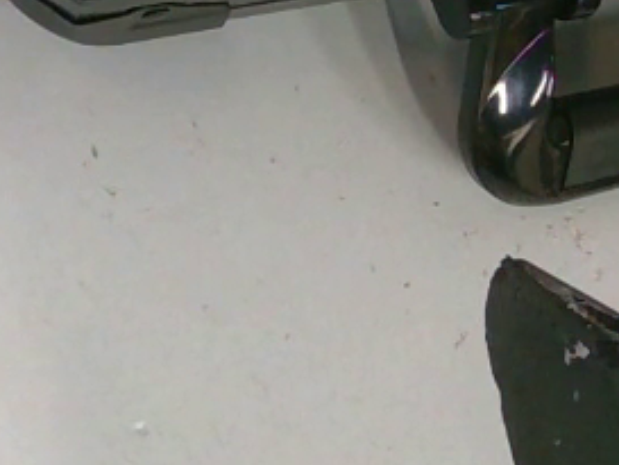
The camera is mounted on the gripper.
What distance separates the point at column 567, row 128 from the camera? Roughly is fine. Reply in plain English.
In this image, the depth of the point at column 567, row 128 is roughly 24 centimeters.
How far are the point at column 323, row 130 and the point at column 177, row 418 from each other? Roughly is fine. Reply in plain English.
The distance from the point at column 323, row 130 to the point at column 177, row 418 is 8 centimeters.
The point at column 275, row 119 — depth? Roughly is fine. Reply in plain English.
From the lens, the point at column 275, row 119 is about 24 centimeters away.
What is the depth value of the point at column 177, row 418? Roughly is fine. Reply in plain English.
The distance between the camera and the point at column 177, row 418 comes out to 22 centimeters.
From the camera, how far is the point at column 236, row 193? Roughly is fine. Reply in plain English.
Relative to the camera, the point at column 236, row 193 sits at a depth of 23 centimeters.
